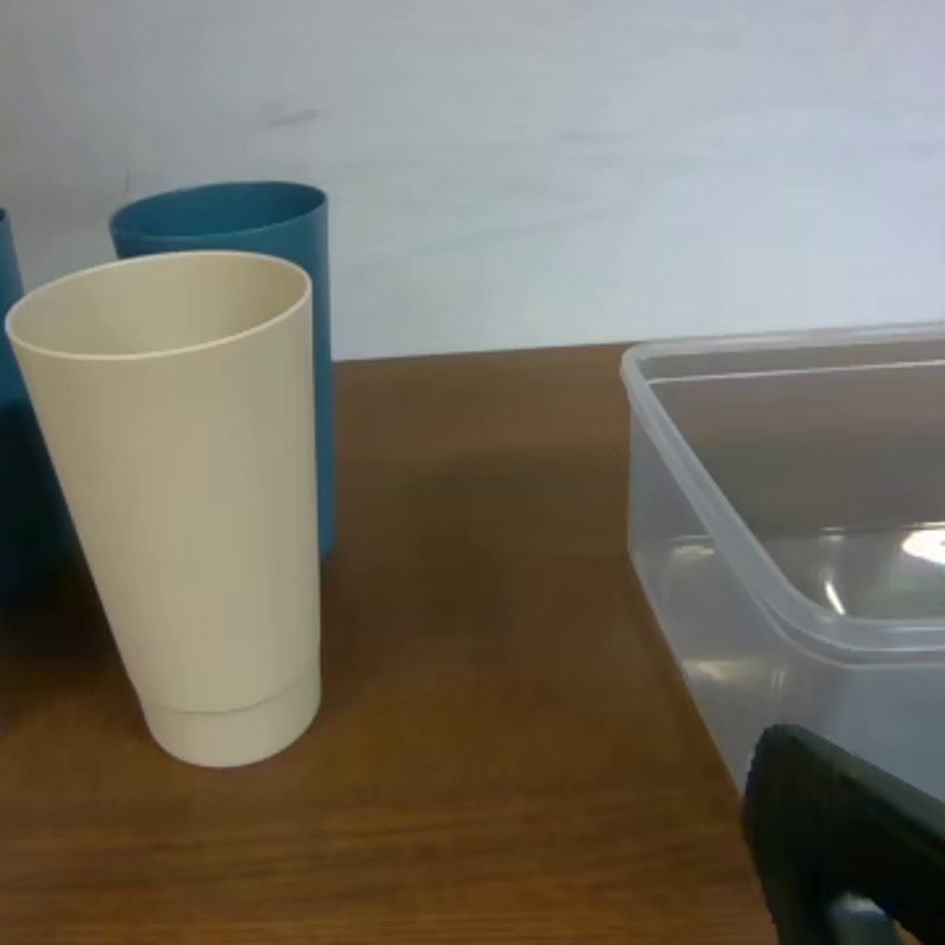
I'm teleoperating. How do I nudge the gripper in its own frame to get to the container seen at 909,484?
right by 25.5 cm; down by 10.1 cm; forward by 27.4 cm
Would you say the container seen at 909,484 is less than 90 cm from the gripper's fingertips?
yes
